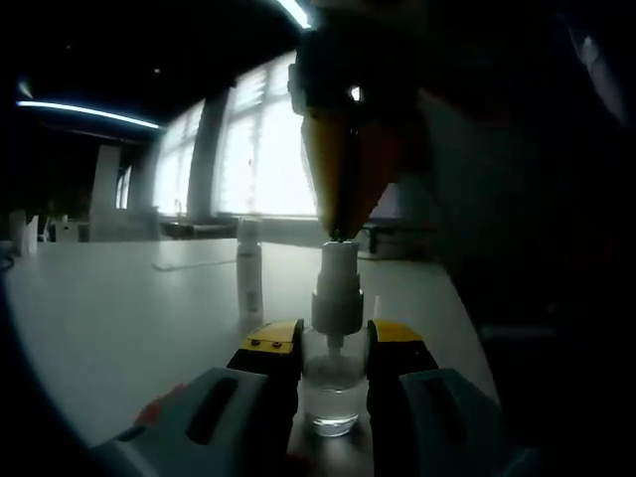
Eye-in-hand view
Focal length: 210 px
How far into the scene is the cover located at [338, 298], counting from the camera? A rough figure will do.
Around 0.08 m.
I'd like to know the width of the cover located at [338, 298]. A rough figure will do.
Around 0.02 m.
